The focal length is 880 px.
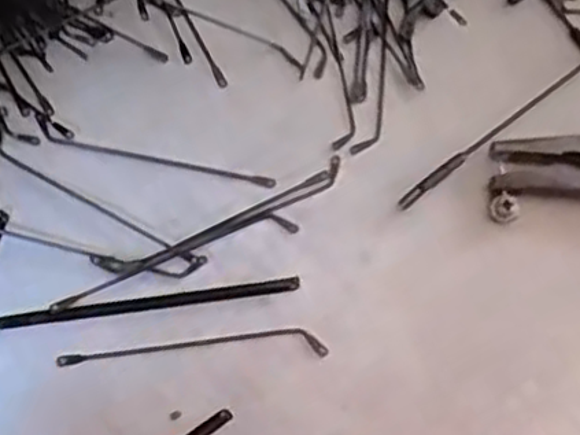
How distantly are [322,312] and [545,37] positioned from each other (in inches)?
5.40

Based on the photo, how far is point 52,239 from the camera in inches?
11.41

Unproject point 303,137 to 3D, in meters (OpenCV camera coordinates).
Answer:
(0.005, -0.028, 0.314)

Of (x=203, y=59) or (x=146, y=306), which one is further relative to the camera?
(x=203, y=59)

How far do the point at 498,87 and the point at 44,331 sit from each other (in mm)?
185

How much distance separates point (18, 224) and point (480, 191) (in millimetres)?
159

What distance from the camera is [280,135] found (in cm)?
31.4

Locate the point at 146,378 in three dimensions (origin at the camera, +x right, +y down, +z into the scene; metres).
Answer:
(-0.046, 0.052, 0.278)

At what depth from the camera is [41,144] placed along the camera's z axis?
30.2cm

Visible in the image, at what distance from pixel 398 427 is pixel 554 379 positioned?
5.5 cm

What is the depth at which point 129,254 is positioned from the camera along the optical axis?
0.291 metres

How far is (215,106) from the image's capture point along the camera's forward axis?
0.316m

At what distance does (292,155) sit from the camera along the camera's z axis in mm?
312

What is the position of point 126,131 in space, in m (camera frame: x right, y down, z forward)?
(-0.058, -0.031, 0.308)

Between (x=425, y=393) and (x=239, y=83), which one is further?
(x=239, y=83)

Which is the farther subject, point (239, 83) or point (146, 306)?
point (239, 83)

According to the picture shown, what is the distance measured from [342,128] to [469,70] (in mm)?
54

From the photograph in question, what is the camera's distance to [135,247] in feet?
0.957

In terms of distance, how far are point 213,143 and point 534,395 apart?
0.452ft

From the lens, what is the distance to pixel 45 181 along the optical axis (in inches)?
11.69

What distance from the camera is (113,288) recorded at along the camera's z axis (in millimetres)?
286
